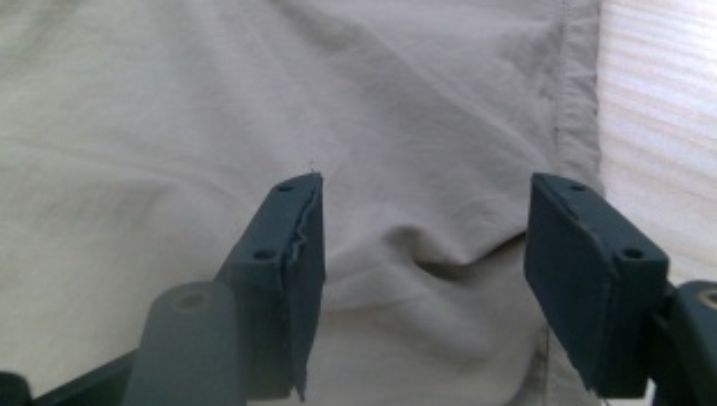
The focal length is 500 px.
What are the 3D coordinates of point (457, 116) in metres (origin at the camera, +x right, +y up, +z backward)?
(0.033, 0.028, -0.162)

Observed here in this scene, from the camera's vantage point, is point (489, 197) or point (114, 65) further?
point (114, 65)

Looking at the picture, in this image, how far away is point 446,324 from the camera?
12.9 cm

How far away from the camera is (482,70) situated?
0.17 meters

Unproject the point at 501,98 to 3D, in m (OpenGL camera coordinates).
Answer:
(0.049, 0.036, -0.169)

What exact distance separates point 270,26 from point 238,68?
0.02m

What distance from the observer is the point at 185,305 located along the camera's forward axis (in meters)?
0.07

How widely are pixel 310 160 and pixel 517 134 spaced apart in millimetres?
68

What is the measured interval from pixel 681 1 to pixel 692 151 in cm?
7.1

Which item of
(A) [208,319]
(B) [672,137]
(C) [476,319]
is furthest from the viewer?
(B) [672,137]

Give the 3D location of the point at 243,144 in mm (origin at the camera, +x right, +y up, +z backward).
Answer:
(-38, 20, -169)

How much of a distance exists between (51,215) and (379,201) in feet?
0.36

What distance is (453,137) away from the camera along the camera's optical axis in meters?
0.16

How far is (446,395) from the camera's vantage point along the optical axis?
0.371ft

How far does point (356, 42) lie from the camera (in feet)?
0.60

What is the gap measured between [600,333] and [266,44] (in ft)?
0.51

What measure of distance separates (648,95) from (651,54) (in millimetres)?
20

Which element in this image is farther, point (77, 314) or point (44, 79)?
point (44, 79)

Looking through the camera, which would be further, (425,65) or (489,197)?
(425,65)

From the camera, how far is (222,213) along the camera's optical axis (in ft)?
0.51

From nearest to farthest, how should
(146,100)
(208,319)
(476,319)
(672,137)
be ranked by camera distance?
(208,319) → (476,319) → (672,137) → (146,100)

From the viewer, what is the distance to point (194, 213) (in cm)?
15.7

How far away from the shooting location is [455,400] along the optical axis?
0.11m
